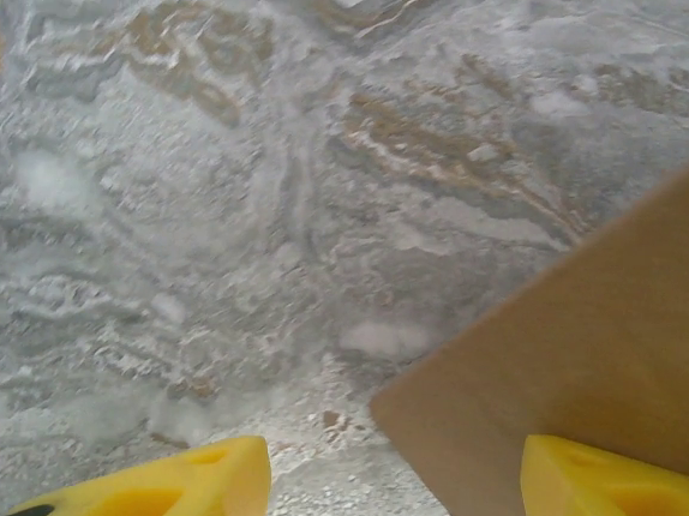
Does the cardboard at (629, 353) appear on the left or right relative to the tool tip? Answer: Right.
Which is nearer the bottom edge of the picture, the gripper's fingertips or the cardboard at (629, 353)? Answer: The gripper's fingertips.
